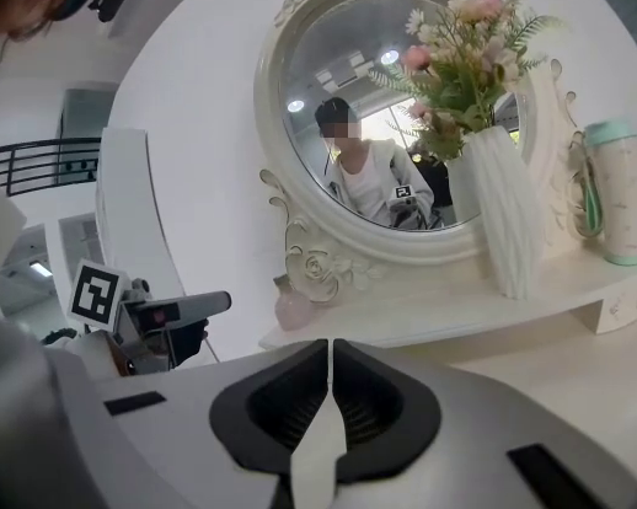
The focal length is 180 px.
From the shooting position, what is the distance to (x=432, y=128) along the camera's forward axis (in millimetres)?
264

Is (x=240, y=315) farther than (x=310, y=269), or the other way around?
(x=240, y=315)

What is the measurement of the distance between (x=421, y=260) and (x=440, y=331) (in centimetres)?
11.9

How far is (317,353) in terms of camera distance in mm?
93

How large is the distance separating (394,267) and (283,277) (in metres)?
0.21

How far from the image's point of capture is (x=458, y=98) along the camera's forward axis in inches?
5.15

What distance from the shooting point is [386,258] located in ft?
0.99

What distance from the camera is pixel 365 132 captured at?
30.1 centimetres

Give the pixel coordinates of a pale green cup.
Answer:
(615,194)

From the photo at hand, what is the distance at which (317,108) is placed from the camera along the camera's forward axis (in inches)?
12.30

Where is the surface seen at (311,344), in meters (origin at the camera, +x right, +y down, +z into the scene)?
(-0.004, 0.050, 0.098)

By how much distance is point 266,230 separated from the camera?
45.6 centimetres

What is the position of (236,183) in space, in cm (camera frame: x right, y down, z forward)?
(-22.1, -18.8, 46.4)

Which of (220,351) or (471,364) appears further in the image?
(220,351)

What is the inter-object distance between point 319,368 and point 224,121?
1.999 feet

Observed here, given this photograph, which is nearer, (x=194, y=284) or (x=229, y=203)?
(x=229, y=203)

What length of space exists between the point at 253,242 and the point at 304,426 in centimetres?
45.7

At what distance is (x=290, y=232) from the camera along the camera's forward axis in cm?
38.0
